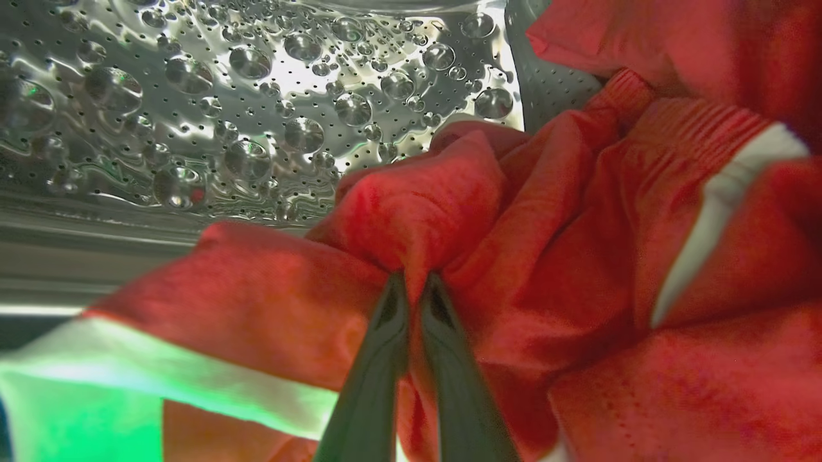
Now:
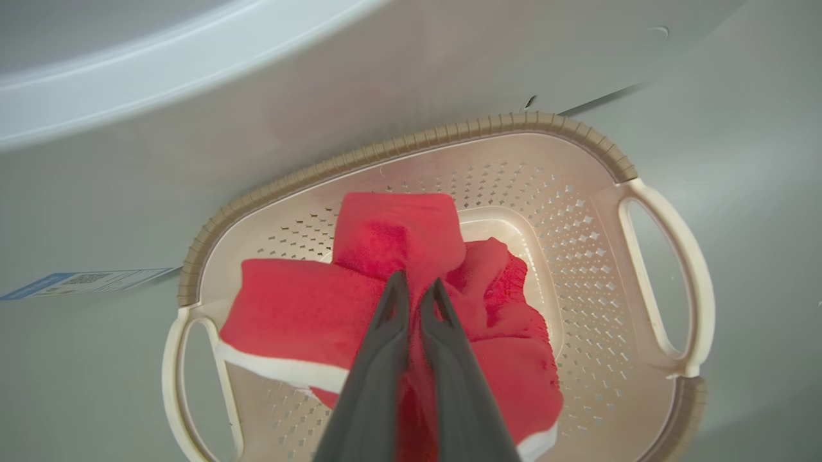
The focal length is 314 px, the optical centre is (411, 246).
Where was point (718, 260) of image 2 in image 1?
out of view
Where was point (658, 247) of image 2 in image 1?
out of view
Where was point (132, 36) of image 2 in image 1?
out of view
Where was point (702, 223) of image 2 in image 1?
out of view
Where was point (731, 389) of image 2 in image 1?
out of view
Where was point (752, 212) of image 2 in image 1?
out of view
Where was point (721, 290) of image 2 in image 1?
out of view
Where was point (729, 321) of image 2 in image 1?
out of view
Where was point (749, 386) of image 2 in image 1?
out of view
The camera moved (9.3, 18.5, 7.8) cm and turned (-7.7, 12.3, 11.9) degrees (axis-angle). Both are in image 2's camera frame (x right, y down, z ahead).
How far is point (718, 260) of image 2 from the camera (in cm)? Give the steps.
Match in image 1: out of view, so can't triangulate
Estimated depth ≈ 34.2 cm
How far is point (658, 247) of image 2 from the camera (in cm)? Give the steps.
Match in image 1: out of view, so can't triangulate
Estimated depth ≈ 33.3 cm
